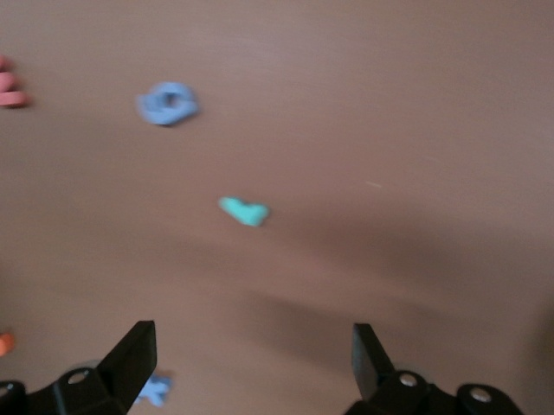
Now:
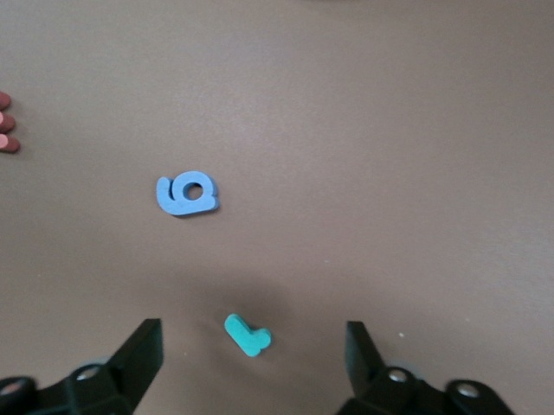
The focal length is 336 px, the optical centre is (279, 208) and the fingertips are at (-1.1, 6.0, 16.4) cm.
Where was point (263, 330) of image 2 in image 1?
[260, 204]
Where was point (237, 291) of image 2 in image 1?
[227, 176]
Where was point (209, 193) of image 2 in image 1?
[188, 99]
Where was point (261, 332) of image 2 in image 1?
[258, 205]
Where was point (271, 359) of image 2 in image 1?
[271, 227]
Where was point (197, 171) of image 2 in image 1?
[171, 83]
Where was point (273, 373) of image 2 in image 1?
[276, 239]
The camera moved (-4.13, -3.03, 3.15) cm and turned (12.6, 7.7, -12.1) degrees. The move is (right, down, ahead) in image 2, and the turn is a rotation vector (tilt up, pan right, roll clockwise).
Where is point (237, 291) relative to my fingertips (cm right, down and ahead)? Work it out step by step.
Match in image 1: (227, 176)
Lens distortion: small
Without the rotation = (227, 176) rotated by (-12.6, -7.7, 12.1) degrees = (180, 234)
Shift in x = 180 − 237 = -57 px
Pixels from centre = 180 − 279 = -99 px
Depth = (focal length × move right − pixels from centre × move ahead) ÷ shift = (336 × (-4.13) − (-99) × 3.15) ÷ (-57) = (-1387.68 − (-311.85)) ÷ (-57) = -1075.83 ÷ (-57) = 18.9 cm
Right of the camera = (x − centre x) × depth ÷ focal length = (237 − 279) × 18.9 ÷ 336 = -2.4 cm
Down from the camera = (y − centre y) × depth ÷ focal length = (291 − 208) × 18.9 ÷ 336 = 4.7 cm
Offset = (right, down, depth) − fingertips = (-2.4, 4.7, 18.9) − (-1.1, 6.0, 16.4) = (-1.3, -1.3, 2.5) cm
If I closed now, would that point be between the fingertips? no
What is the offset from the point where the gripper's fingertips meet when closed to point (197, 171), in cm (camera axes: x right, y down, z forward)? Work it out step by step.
Match in image 1: (171, 83)
Lens distortion: small
Without the rotation = (171, 83) rotated by (-12.6, -7.7, 12.1) degrees = (149, 134)
Shift in x = 149 − 197 = -48 px
Pixels from centre = 149 − 279 = -130 px
Depth = (focal length × move right − pixels from centre × move ahead) ÷ shift = (336 × (-4.13) − (-130) × 3.15) ÷ (-48) = (-1387.68 − (-409.5)) ÷ (-48) = -978.18 ÷ (-48) = 20.4 cm
Right of the camera = (x − centre x) × depth ÷ focal length = (197 − 279) × 20.4 ÷ 336 = -5.0 cm
Down from the camera = (y − centre y) × depth ÷ focal length = (171 − 208) × 20.4 ÷ 336 = -2.2 cm
Offset = (right, down, depth) − fingertips = (-5.0, -2.2, 20.4) − (-1.1, 6.0, 16.4) = (-3.9, -8.2, 4.0) cm
If I closed now, would that point be between the fingertips? no
